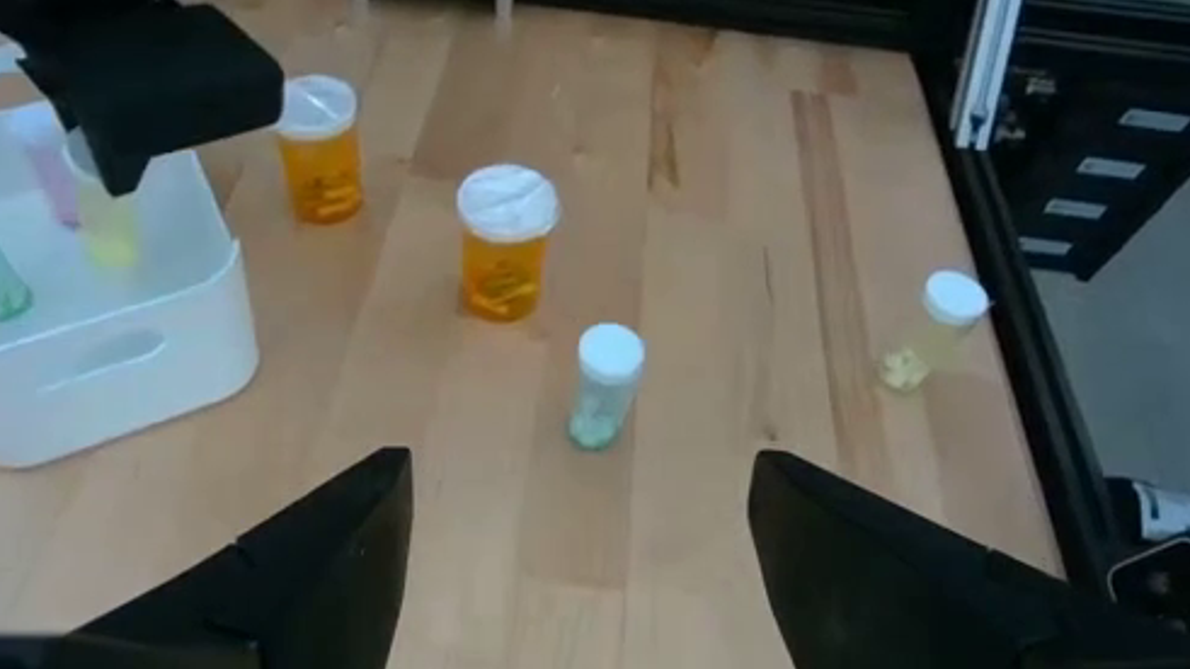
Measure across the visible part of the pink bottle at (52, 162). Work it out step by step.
True span ~ 5.3 cm
Opposite edges: (25, 108), (76, 209)
Apparent span = sqrt((76 - 25)**2 + (209 - 108)**2) = 113 px
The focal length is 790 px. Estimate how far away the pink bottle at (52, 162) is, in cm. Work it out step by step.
Distance = focal length * true span / apparent span = 790 * 5.3 / 113 = 37.1 cm
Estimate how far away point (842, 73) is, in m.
0.554
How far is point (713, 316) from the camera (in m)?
0.411
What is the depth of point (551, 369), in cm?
38.4
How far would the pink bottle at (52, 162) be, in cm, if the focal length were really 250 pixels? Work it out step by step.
Distance = focal length * true span / apparent span = 250 * 5.3 / 113 = 11.7 cm
